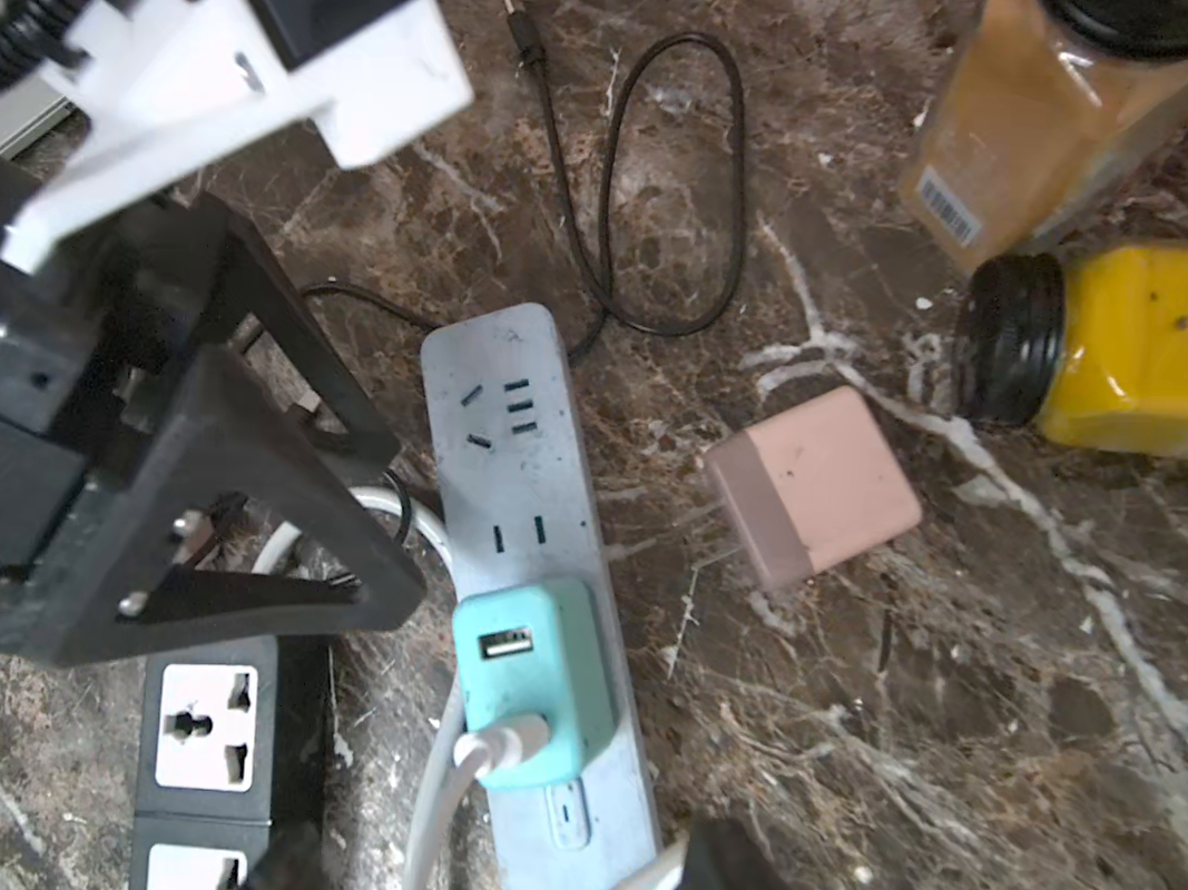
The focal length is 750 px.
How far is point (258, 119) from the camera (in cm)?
13.8
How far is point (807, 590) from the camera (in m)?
0.225
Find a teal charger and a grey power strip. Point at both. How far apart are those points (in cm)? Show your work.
Teal charger: at (529, 684), depth ≈ 16.5 cm
Grey power strip: at (508, 418), depth ≈ 22.6 cm
Gap in the image plane ≈ 5.6 cm
Depth gap = 22.6 - 16.5 = 6.1 cm
Total distance = sqrt(gap in the image plane^2 + depth gap^2) = sqrt(5.6^2 + 6.1^2) = 8.3 cm
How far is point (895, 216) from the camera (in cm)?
23.8
